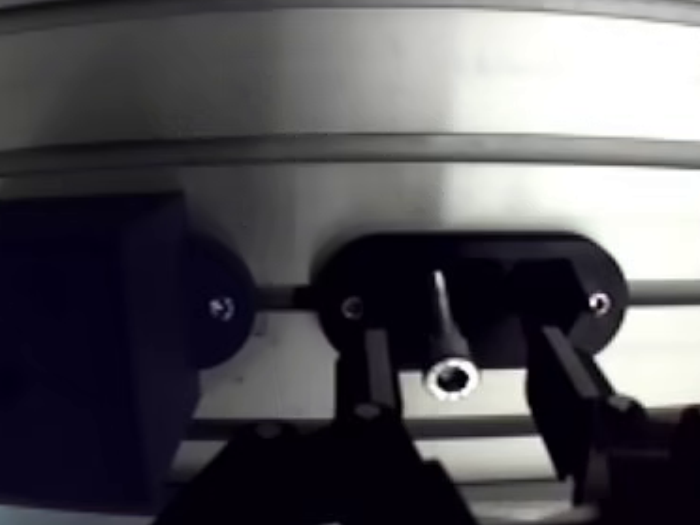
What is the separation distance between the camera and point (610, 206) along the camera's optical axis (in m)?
0.233

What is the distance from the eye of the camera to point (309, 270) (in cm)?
23.9

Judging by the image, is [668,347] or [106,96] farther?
[668,347]

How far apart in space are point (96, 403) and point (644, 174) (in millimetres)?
186

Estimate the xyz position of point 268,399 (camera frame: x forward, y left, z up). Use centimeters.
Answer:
(25.1, 2.9, -4.8)

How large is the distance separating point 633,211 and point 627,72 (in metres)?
0.047

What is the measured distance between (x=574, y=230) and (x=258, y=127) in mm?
110

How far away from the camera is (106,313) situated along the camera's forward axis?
17.1 centimetres

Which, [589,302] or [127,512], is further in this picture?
[127,512]

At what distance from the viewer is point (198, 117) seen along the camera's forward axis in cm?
22.6

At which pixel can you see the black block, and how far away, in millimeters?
[32, 369], 175 millimeters

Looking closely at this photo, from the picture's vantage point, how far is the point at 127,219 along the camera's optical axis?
18.8 centimetres

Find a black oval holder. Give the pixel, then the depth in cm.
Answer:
(582, 279), 22.3 cm

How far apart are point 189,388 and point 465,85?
0.432ft

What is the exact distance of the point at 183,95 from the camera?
0.735ft

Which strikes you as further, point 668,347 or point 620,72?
point 668,347

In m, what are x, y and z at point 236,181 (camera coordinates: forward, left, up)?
(0.231, 0.037, 0.026)

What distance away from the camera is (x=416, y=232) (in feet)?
0.772

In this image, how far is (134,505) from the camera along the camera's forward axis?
0.607 ft
